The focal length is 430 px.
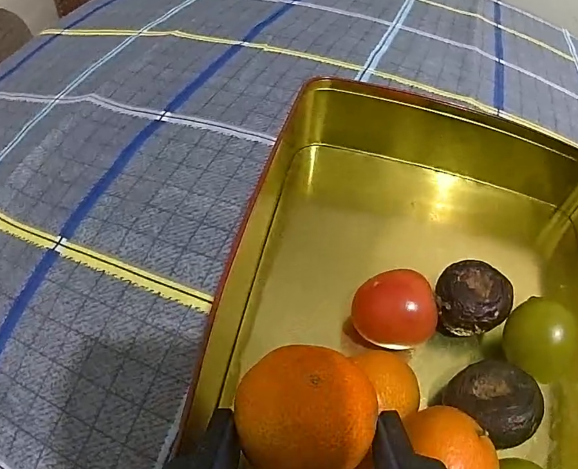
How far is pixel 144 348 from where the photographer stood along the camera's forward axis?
167mm

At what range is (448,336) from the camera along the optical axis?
0.571 feet

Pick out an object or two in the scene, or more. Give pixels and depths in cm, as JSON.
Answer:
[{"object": "gold tin", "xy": [441, 133], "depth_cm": 21.4}, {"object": "red tomato", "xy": [394, 307], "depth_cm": 15.3}]

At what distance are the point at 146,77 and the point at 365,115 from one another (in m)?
0.174

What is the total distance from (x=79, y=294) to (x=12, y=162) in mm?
131

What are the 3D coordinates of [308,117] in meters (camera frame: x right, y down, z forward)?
(0.009, -0.061, 0.213)

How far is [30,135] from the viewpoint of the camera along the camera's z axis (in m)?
0.256

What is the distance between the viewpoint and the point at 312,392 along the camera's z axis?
96mm

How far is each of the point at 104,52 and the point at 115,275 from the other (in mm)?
241

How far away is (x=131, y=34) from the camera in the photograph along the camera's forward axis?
34.3cm

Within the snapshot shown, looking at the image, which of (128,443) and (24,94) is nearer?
(128,443)

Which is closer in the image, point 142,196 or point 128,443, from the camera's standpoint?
point 128,443

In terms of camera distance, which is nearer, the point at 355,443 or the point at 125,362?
the point at 355,443

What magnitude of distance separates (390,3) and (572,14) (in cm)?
58.6

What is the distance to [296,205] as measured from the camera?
21.4cm

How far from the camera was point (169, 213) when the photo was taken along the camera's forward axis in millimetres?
211

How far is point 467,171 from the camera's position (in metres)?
0.229

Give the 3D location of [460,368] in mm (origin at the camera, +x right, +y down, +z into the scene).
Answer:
(74, 56, 166)
